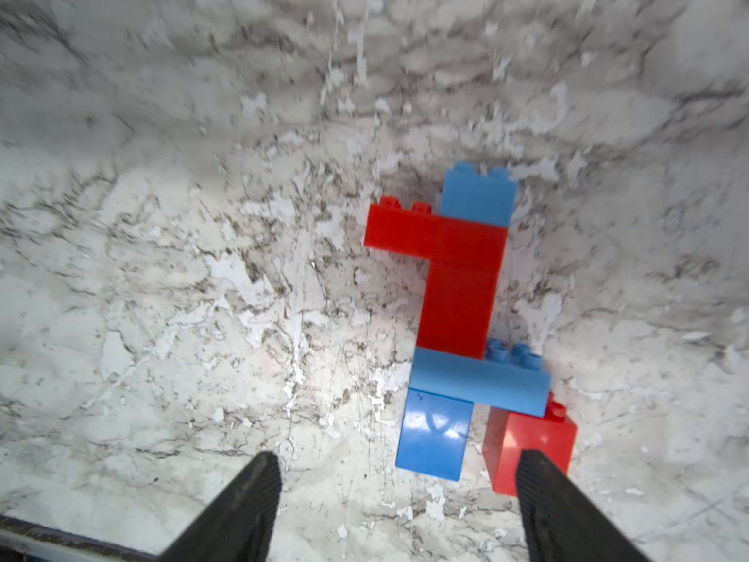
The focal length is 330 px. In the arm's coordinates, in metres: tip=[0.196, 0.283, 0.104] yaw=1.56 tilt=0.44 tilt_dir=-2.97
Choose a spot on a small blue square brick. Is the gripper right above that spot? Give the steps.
Small blue square brick: at (437, 416)
Where the gripper would land: (401, 410)
Offset right in the image ≈ 0.016 m
Offset up in the image ≈ -0.002 m
Image right, in the arm's axes = (cos(yaw), sin(yaw)) = (cos(1.56), sin(1.56)) = (0.011, 1.000)
Image up, in the arm's axes = (-sin(yaw), cos(yaw)) = (-1.000, 0.011)
Move = offset right · image right + offset up · image up = 0.016 · (0.011, 1.000) + (-0.002) · (-1.000, 0.011) = (0.002, 0.016) m
Target = tip + move = (0.196, 0.283) + (0.002, 0.016) = (0.198, 0.299) m
Length of the move = √(0.002² + 0.016²) = 0.016 m
Lined up (within 0.02 m)? 0.016 < 0.02, so yes
